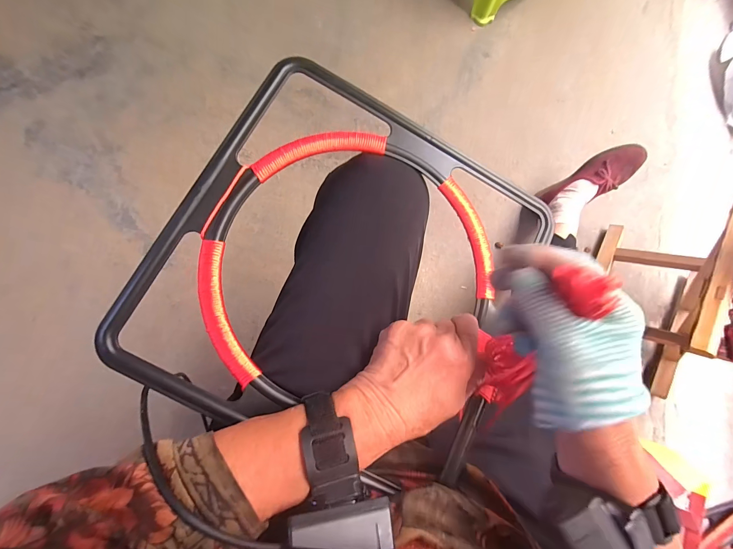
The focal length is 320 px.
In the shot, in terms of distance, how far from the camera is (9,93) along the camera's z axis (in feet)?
2.560

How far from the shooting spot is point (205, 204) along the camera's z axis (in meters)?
0.283

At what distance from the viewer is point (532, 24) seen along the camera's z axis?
3.019 feet

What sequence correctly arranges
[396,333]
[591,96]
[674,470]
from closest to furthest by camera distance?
1. [396,333]
2. [674,470]
3. [591,96]

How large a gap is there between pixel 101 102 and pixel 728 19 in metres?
1.868

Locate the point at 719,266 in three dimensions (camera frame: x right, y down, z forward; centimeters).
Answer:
(56.5, -1.3, 50.7)

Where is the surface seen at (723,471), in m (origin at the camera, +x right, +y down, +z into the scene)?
(0.860, 0.476, 0.764)

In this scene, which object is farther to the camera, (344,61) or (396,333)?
(344,61)

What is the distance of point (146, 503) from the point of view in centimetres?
19.2

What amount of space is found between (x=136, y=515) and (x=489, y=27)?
121.4 cm

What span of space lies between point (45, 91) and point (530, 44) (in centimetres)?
129.8

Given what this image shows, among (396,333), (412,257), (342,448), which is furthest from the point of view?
(412,257)

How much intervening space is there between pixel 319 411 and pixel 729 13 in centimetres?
170.3

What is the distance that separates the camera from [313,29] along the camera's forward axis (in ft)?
2.907

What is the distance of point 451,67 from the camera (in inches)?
34.23

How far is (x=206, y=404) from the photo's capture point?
263 mm

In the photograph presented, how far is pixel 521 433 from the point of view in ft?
1.187

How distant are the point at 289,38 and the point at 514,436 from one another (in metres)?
1.051

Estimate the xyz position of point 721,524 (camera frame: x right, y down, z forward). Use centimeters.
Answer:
(80.0, 56.4, 71.4)

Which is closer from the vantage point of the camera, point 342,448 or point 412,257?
point 342,448

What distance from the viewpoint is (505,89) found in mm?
864

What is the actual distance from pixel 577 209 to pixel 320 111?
665 millimetres

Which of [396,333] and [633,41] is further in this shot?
[633,41]
